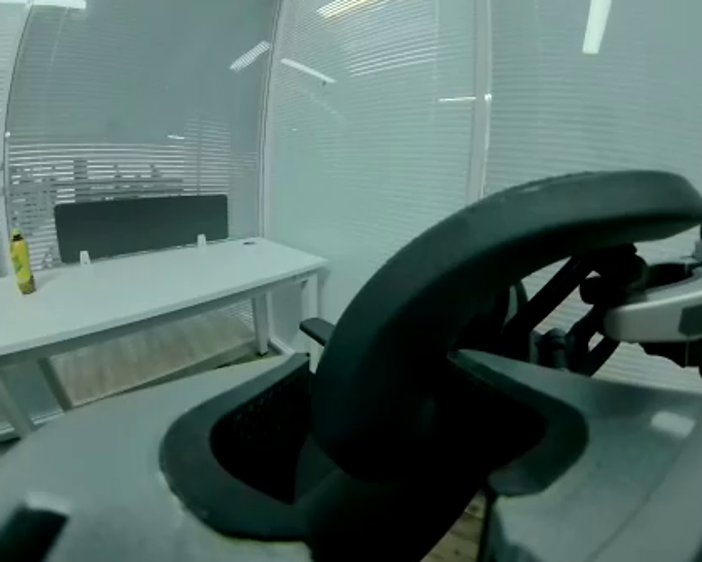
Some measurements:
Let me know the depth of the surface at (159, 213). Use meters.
about 1.010 m
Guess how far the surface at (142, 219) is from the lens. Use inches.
about 37.9 in
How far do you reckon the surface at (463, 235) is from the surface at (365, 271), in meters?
about 0.987 m
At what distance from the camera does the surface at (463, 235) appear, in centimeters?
about 6.2 cm
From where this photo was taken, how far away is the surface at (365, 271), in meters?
about 1.048 m
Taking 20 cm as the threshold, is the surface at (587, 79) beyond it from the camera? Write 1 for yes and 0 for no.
1
